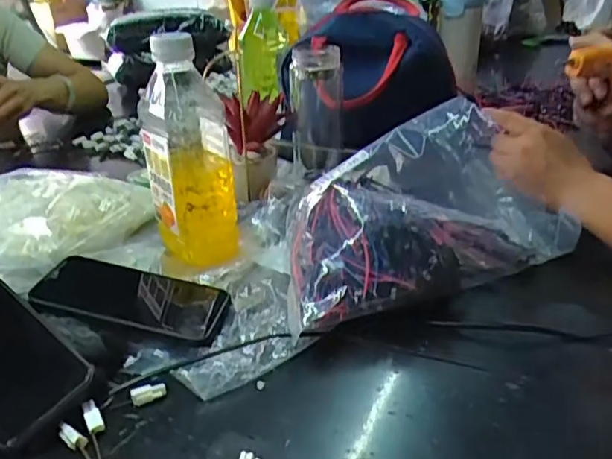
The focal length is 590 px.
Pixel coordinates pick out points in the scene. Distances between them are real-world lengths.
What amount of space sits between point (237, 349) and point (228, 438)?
84mm

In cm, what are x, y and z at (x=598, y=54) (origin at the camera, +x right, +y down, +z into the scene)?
(34.7, -20.7, 69.3)

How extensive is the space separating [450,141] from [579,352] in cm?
21.3

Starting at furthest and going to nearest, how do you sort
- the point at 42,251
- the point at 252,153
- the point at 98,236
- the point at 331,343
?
the point at 252,153, the point at 98,236, the point at 42,251, the point at 331,343

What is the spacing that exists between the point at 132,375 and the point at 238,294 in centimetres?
13.1

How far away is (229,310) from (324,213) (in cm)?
12.6

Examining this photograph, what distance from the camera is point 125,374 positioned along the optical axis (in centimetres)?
47.7

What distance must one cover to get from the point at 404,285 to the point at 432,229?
60 mm

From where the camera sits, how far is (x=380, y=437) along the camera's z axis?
400mm

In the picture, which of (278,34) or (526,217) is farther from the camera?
(278,34)

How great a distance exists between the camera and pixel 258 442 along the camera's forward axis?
40.1 centimetres

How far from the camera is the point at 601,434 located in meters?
0.399

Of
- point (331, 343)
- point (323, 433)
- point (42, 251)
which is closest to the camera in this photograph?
point (323, 433)

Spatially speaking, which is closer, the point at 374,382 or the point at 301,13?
the point at 374,382

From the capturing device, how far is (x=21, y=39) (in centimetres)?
125.5

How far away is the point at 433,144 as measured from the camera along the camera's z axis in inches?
21.61

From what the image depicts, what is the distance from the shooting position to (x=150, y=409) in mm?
438

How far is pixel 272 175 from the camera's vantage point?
778 mm

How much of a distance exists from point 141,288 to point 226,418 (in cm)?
31.1

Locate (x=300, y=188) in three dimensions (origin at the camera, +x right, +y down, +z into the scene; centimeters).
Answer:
(-0.7, -5.0, 71.7)

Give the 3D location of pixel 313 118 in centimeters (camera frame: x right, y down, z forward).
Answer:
(1.1, -15.0, 79.6)

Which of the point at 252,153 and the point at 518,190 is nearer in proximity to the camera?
the point at 518,190

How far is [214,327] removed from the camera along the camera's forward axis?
51.5 centimetres
